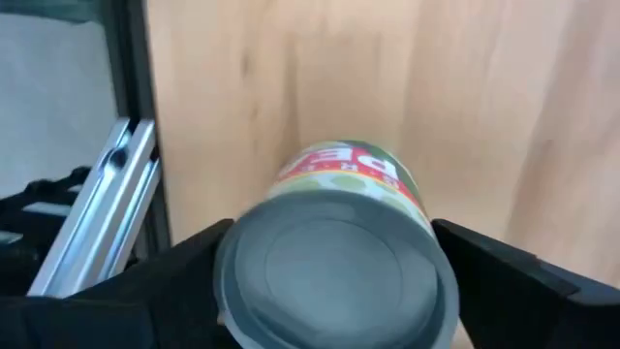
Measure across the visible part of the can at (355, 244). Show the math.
True size ≈ 5.3 cm
Endpoints: (220, 244), (438, 244)
Apparent size = 438 - 220 = 218 px
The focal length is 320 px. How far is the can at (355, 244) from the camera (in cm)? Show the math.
Distance = focal length · true size / apparent size = 320 · 5.3 / 218 = 7.8 cm
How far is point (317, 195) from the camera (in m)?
0.072
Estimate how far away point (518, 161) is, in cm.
11.0
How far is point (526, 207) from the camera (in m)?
0.115
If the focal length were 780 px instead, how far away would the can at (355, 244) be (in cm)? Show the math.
Distance = focal length · true size / apparent size = 780 · 5.3 / 218 = 19.0 cm
